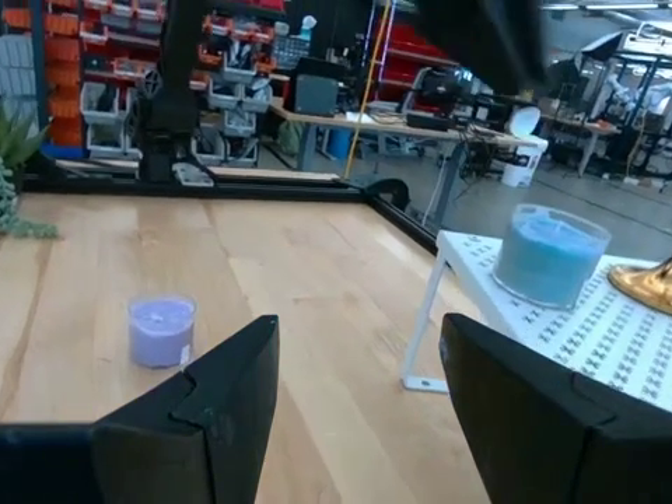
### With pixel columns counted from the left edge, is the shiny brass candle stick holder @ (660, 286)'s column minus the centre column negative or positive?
Positive.

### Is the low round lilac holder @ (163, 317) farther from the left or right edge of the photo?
Right.

